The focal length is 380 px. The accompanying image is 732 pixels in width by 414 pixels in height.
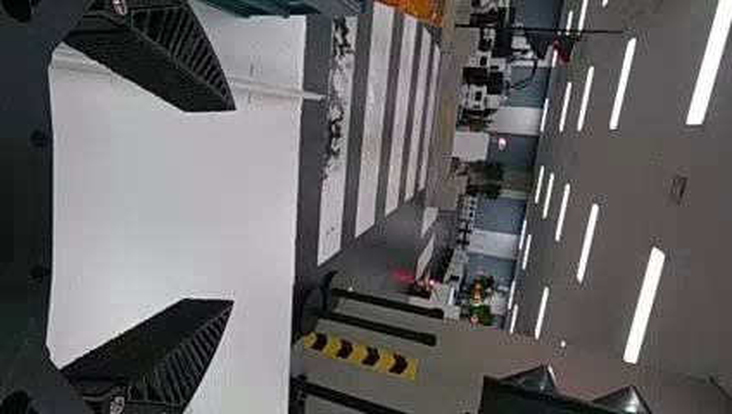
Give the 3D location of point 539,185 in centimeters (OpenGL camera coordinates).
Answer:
(539.8, 61.9, -1163.1)

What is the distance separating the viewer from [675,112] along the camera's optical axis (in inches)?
143.36

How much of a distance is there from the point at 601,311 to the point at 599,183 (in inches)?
81.19

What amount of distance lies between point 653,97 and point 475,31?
113.66 inches

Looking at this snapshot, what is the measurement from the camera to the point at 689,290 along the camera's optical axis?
292.1 centimetres

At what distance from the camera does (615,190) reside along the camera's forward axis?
4964 mm

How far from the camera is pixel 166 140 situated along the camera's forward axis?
38.0 centimetres

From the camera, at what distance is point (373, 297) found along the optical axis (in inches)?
113.07

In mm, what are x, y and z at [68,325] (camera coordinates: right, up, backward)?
(-252, -102, -314)

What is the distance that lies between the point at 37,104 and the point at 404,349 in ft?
8.813

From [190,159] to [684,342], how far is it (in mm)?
3794

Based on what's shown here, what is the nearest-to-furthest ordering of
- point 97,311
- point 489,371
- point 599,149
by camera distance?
point 97,311 < point 489,371 < point 599,149

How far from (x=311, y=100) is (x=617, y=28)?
245.53 inches

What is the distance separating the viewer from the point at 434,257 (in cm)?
961.2

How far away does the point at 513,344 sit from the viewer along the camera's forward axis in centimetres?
276.2

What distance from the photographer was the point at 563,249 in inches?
291.44

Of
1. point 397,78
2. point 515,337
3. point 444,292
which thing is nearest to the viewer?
point 515,337

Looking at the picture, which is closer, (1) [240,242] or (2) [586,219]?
(1) [240,242]

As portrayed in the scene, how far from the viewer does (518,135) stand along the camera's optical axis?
1362.6 cm

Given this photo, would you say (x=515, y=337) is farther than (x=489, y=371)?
Yes

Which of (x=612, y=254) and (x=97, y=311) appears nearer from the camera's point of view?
(x=97, y=311)

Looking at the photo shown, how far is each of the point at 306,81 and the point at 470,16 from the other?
5.088m

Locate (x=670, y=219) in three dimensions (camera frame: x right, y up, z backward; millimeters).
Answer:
(2790, -135, -3398)
